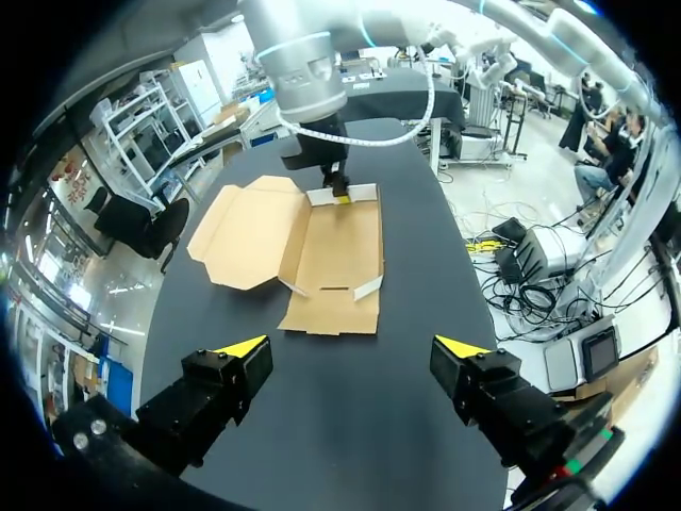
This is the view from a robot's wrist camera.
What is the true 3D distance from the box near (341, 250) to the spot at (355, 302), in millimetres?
Around 101 mm, point to point.
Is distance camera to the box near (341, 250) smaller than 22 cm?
No.
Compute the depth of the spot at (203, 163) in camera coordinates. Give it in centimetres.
Around 273.7 cm.
